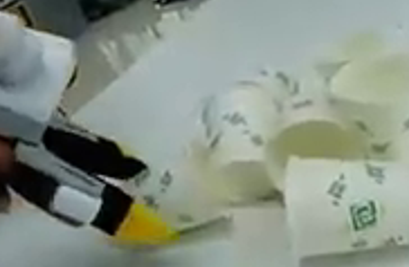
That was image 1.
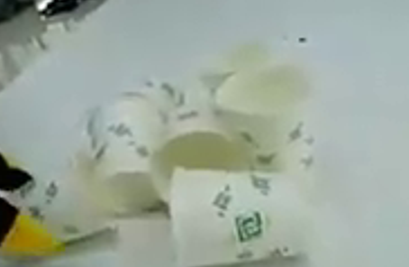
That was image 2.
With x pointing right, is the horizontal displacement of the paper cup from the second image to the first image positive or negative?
Positive.
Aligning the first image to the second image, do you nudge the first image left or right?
Left.
